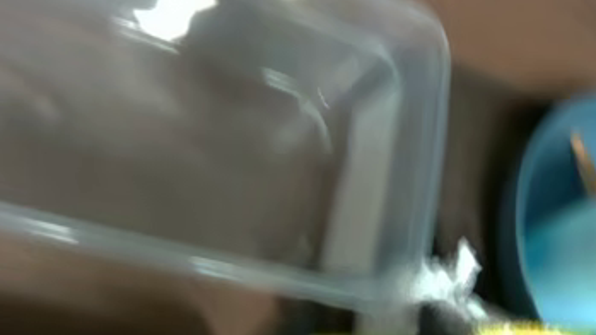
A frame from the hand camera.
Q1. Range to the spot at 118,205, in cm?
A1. 27

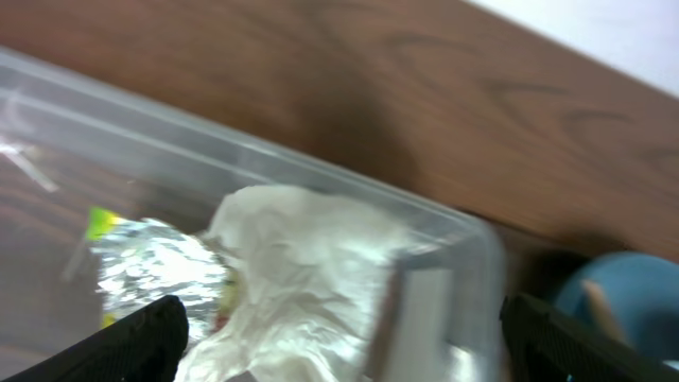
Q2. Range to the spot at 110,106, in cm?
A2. 15

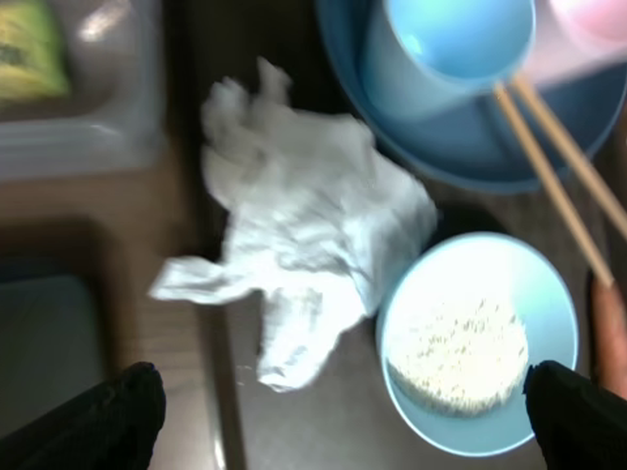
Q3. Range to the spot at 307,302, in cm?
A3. 24

